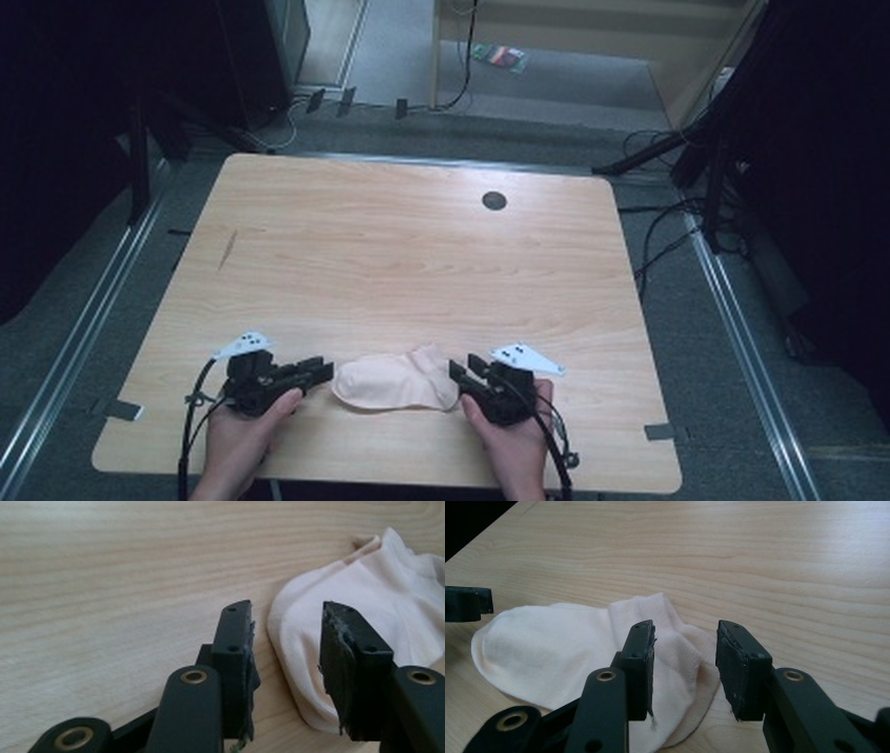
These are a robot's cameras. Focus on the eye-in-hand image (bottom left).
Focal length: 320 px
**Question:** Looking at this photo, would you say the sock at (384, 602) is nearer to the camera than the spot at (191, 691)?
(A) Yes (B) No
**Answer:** B

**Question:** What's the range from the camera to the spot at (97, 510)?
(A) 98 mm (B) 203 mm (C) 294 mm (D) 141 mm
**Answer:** D

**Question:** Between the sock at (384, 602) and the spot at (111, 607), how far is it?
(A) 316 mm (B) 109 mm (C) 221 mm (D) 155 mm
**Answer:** D

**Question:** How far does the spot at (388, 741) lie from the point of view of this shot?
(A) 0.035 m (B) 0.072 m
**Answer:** B

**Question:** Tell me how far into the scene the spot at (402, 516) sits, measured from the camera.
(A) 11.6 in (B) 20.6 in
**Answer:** A

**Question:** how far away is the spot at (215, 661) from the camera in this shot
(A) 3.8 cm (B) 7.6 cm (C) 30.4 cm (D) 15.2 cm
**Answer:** B

